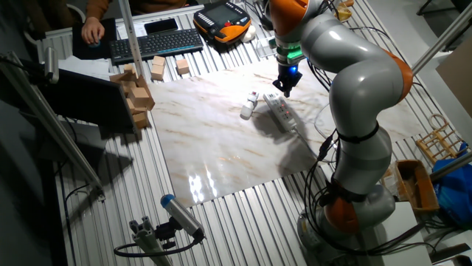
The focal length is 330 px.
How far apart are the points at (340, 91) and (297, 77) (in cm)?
51.0
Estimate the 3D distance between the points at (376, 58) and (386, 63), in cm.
2.9
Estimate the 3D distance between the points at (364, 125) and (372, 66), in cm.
14.5
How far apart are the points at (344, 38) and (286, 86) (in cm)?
41.0
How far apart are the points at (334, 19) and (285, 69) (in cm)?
31.3
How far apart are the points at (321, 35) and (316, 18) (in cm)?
6.5
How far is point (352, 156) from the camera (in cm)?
89.5
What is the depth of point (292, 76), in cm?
126.4
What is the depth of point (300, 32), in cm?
109.7
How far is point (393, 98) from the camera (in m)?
0.807
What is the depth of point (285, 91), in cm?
131.3
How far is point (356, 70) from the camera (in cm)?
80.3
